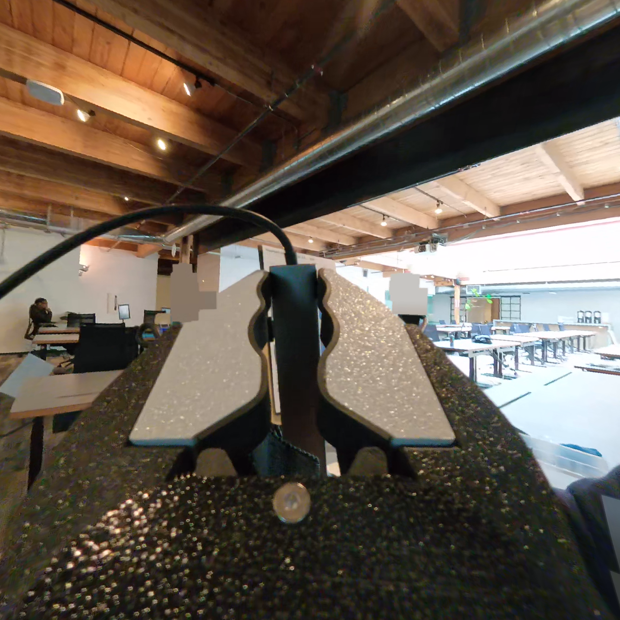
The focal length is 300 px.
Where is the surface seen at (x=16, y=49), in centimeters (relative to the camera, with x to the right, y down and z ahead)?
(-245.2, -216.6, 229.2)

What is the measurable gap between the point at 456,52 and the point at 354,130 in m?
0.84

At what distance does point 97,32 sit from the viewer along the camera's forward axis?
2337 mm

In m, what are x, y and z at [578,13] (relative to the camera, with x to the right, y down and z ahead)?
(1.295, -1.443, 1.481)

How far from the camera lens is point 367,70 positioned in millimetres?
2755

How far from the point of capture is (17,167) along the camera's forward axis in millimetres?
4056

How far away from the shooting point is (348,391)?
0.07m

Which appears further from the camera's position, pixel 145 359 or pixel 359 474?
pixel 145 359

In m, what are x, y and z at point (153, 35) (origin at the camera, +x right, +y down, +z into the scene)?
(-1.097, -1.905, 1.962)

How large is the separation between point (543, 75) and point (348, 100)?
1.62 m

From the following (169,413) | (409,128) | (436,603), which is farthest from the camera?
(409,128)

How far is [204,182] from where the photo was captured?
469.4cm

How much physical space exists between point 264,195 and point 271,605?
402.3 cm

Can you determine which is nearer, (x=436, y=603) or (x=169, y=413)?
(x=436, y=603)

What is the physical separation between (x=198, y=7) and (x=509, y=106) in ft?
7.70

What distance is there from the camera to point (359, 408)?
0.228ft

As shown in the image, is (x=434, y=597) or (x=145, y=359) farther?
(x=145, y=359)

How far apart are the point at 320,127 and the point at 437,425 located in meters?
3.57

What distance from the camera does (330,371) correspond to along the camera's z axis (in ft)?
0.26

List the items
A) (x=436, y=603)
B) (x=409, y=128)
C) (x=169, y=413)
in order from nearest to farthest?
(x=436, y=603) < (x=169, y=413) < (x=409, y=128)

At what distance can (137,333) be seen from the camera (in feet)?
8.96

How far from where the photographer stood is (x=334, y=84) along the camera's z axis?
2.91 meters

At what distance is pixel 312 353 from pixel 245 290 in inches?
1.87
